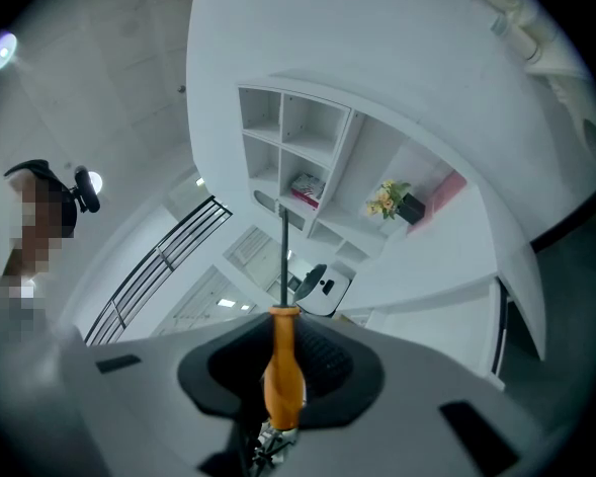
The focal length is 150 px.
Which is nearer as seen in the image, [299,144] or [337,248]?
[299,144]

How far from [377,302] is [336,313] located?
0.749 metres

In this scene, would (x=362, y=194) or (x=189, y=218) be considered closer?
(x=362, y=194)

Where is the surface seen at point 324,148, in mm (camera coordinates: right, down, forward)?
(149, -496, 775)

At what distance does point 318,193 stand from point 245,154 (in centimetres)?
60.7

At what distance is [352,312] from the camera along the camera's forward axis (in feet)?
2.955

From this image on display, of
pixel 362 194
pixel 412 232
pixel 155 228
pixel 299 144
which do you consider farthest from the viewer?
pixel 155 228

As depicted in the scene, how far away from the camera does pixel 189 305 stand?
2.559 meters

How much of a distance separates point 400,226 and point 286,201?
820 mm

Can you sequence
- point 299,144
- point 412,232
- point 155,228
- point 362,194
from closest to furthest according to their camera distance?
point 412,232
point 299,144
point 362,194
point 155,228

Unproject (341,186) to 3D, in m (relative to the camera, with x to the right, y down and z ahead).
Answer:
(0.309, -0.365, 1.041)

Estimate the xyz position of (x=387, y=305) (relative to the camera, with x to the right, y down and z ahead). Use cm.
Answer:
(38.0, 27.9, 57.0)

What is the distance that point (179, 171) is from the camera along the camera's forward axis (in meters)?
3.122

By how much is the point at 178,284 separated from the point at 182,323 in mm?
1256

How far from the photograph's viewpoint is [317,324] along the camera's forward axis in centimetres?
9.0

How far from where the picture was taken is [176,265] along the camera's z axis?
92.22 inches

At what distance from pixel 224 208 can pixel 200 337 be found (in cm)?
341.5

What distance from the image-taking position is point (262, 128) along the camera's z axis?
0.839 meters

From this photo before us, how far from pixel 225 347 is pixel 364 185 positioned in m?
1.059

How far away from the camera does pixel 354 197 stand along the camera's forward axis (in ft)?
3.420

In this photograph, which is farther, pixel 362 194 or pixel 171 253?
pixel 171 253

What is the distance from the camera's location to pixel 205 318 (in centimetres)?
303.9

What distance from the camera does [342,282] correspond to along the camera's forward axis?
1600 millimetres
